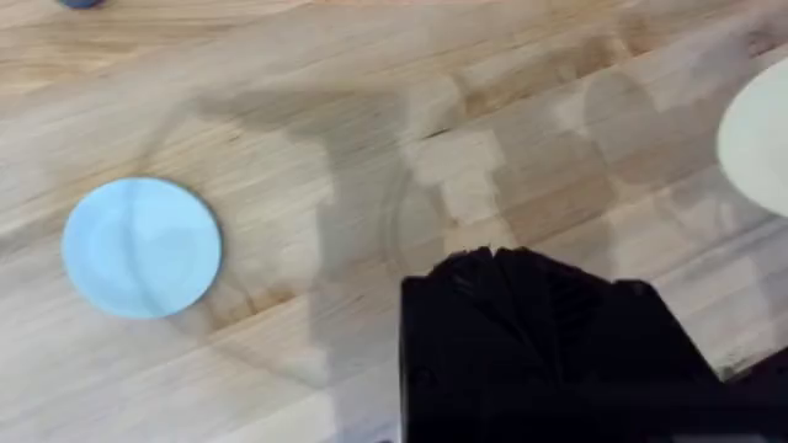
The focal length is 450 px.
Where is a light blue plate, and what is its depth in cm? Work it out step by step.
Location: (140, 245)
Edges: (141, 177), (141, 318)
Size in the image = 318 - 177 = 141 px
Physical size ~ 11.4 cm
Depth = focal length * physical size / size in the image = 450 * 11.4 / 141 = 36.4 cm
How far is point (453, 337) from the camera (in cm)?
13.9
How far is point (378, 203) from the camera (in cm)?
40.3
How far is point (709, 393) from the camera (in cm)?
10.9
